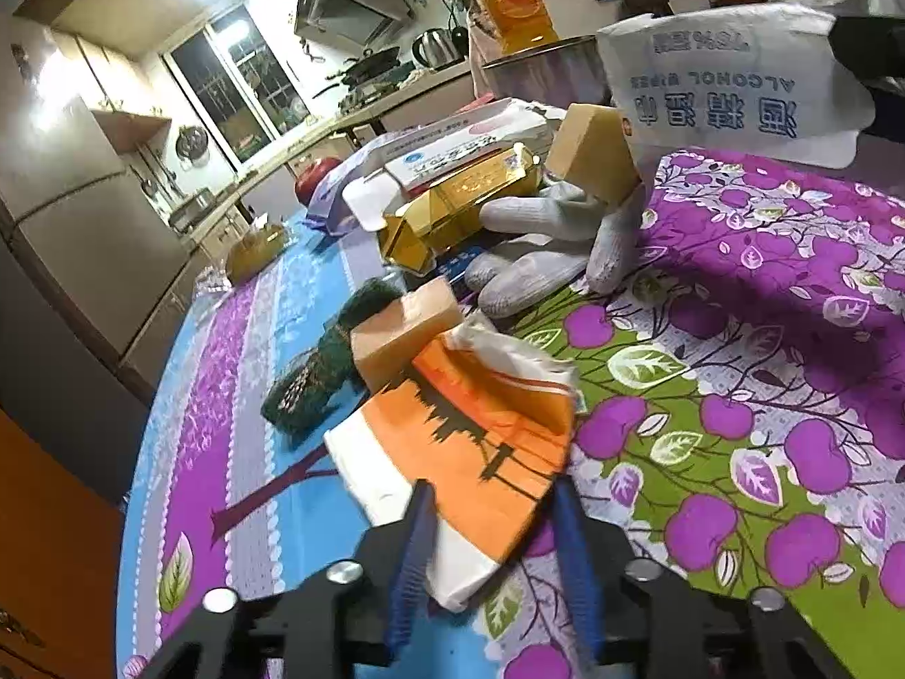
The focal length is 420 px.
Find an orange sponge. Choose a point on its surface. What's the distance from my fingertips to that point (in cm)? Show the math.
Where the fingertips would meet: pixel (494, 501), depth ≈ 13.1 cm
Orange sponge: pixel (406, 336), depth ≈ 16.3 cm
Ahead = object depth - fingertip depth = 16.3 - 13.1 = 3.2 cm
Right of the fingertips ≈ -3.5 cm
Down from the fingertips ≈ -5.6 cm
Straight-line distance = √(ahead² + right² + down²) = √(3.2² + (-3.5)² + (-5.6)²) = 7.3 cm
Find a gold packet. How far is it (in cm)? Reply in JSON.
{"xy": [465, 205], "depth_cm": 20.5}
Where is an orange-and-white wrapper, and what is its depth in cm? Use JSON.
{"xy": [472, 453], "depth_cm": 13.0}
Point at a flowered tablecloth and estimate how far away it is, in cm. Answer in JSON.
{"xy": [802, 350], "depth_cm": 12.2}
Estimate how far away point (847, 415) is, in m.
0.101
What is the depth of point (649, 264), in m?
0.181
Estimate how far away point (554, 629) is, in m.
0.102
